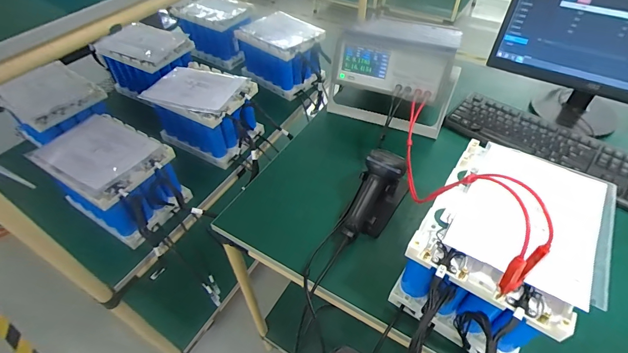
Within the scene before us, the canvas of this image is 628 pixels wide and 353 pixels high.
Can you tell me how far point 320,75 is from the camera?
1.136 m

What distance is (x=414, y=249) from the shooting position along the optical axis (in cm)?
40.7

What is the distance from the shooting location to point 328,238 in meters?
0.575

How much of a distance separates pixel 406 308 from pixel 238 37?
1005 mm

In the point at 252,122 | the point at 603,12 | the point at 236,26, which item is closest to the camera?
the point at 603,12

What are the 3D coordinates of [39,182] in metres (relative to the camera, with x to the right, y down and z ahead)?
(-0.614, 0.012, 0.761)

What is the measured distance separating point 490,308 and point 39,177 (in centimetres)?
90.8

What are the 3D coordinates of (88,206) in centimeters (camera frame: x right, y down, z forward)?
(-54.9, 7.4, 82.6)

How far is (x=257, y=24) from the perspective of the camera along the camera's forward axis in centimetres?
110.9

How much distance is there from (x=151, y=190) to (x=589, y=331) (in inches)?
31.41

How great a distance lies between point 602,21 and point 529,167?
427 mm

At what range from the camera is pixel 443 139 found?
757 mm

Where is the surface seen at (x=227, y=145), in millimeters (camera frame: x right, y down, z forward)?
(-234, -83, 918)

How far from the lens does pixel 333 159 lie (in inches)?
32.77

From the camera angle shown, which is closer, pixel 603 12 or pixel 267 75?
pixel 603 12

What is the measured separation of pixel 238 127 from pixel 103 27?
428mm

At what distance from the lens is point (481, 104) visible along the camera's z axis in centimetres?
80.9

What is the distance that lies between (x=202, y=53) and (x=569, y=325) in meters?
1.268

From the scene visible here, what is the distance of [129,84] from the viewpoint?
3.683 ft

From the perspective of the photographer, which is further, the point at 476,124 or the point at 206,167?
the point at 206,167

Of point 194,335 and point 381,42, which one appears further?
point 194,335

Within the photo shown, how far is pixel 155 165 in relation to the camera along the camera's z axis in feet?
2.364

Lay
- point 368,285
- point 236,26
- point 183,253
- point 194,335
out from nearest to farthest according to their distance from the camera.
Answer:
point 368,285
point 183,253
point 194,335
point 236,26
